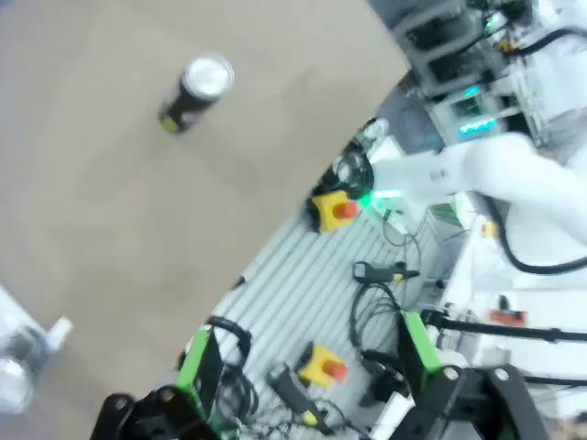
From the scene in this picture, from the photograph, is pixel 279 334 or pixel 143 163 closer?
pixel 143 163

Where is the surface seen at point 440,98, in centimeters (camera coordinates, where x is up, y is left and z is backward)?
(116.4, -117.6, -245.3)

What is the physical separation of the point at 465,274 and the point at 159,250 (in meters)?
0.895

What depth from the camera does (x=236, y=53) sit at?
1.625ft

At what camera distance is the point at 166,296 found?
42.5cm

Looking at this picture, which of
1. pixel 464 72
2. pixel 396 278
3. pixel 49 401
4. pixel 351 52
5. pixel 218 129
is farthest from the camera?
pixel 464 72

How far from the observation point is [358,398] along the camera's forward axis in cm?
82.8

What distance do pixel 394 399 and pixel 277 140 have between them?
0.655 metres

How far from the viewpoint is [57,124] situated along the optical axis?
338 millimetres

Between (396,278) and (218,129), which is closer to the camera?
(218,129)

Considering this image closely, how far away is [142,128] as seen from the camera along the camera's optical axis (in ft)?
1.344

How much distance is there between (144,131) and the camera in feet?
1.349

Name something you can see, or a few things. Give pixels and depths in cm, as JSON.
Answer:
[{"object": "can", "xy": [194, 92], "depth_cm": 32.6}]

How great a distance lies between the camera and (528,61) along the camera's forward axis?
6.210 feet

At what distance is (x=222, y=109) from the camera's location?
1.579 ft

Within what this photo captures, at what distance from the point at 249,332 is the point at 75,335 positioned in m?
0.356

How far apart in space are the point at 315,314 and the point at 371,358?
0.763 feet

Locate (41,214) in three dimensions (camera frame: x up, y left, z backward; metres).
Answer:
(0.028, 0.326, -0.328)
